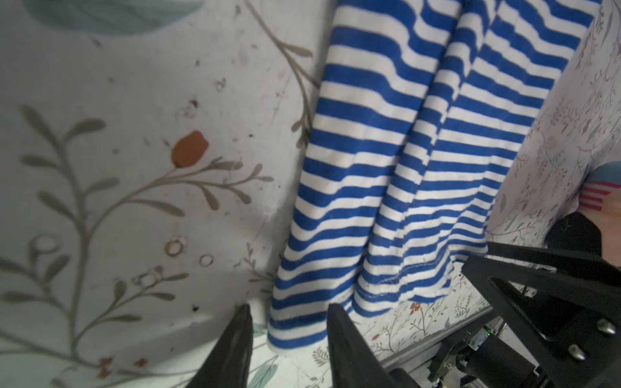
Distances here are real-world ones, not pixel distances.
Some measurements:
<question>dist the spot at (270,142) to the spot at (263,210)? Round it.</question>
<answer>Roughly 2 centimetres.</answer>
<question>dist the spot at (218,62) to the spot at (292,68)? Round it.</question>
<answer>Roughly 2 centimetres.</answer>
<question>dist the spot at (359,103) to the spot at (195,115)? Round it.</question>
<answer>Roughly 5 centimetres.</answer>
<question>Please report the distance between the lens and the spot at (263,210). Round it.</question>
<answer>Roughly 8 centimetres.</answer>
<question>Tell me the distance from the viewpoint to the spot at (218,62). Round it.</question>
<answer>Roughly 6 centimetres.</answer>
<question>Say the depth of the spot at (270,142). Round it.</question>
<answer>Roughly 7 centimetres.</answer>
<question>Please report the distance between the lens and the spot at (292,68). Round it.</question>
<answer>Roughly 7 centimetres.</answer>
